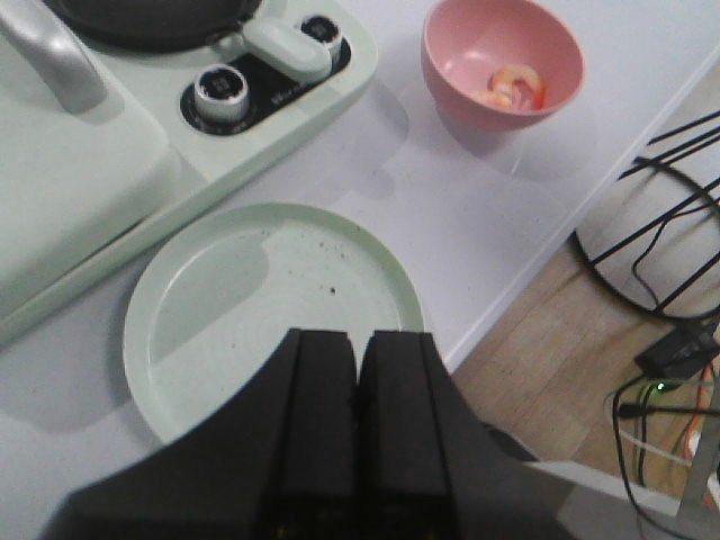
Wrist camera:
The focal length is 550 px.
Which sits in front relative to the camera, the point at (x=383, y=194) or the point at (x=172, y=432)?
point at (x=172, y=432)
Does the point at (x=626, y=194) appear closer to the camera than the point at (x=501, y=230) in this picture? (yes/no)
No
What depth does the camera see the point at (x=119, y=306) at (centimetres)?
35.1
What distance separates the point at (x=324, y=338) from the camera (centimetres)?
11.1
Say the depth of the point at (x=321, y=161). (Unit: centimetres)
42.5
